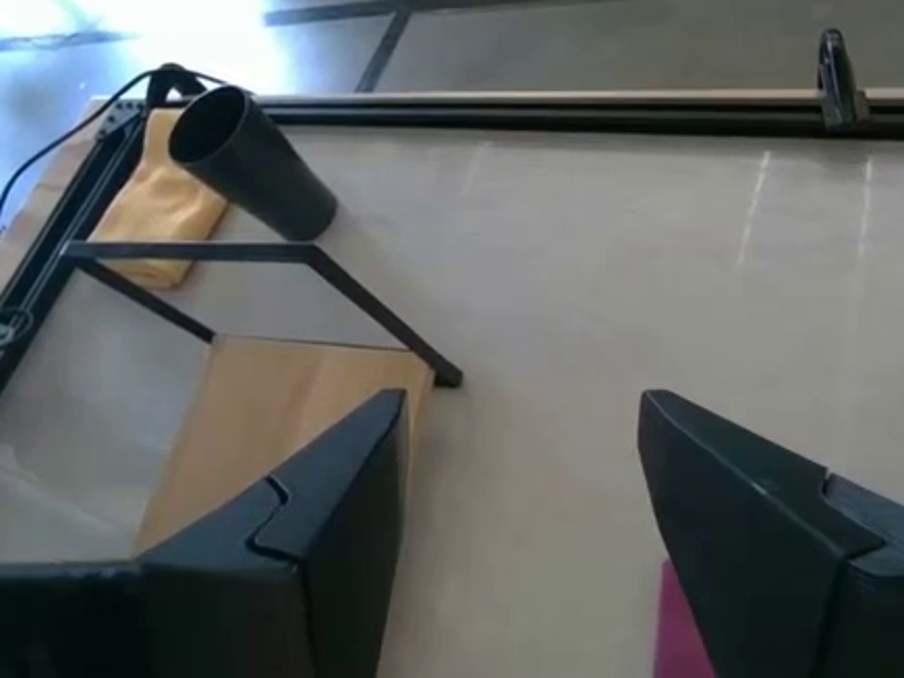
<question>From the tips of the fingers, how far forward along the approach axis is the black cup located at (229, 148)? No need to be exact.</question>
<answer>Around 40 centimetres forward.</answer>
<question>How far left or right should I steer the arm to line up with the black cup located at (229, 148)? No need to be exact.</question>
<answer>For the black cup located at (229, 148): 19 centimetres left.</answer>
